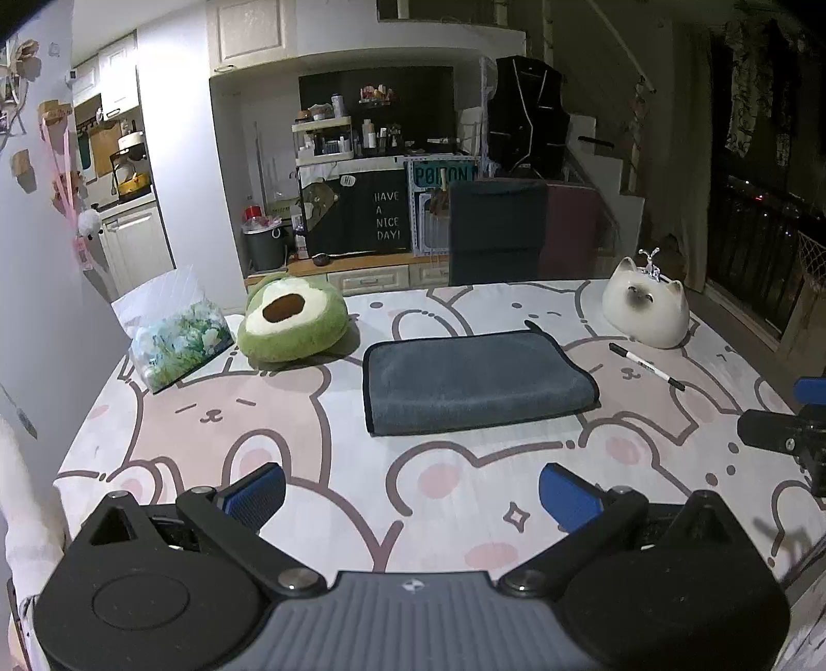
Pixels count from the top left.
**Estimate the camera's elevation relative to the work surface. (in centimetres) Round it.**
approximately 34 cm

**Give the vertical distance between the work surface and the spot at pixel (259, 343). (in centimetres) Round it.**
approximately 5 cm

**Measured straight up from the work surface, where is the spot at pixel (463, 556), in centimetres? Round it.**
approximately 0 cm

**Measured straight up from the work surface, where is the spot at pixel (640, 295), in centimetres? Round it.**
approximately 8 cm

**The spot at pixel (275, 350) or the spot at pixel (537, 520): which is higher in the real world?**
the spot at pixel (275, 350)

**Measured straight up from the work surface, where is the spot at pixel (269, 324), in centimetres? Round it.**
approximately 7 cm

